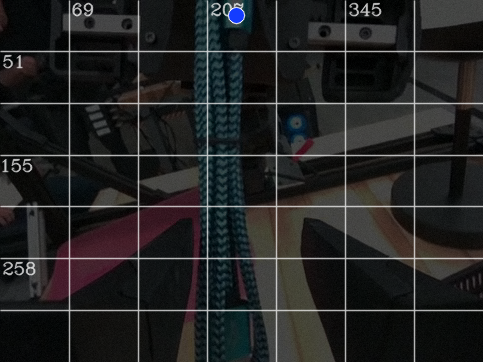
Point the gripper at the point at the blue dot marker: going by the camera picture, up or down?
Nudge it up.
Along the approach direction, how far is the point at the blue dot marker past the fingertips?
15 millimeters more.
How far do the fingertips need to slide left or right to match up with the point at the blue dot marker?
That's 6 millimeters to the left.
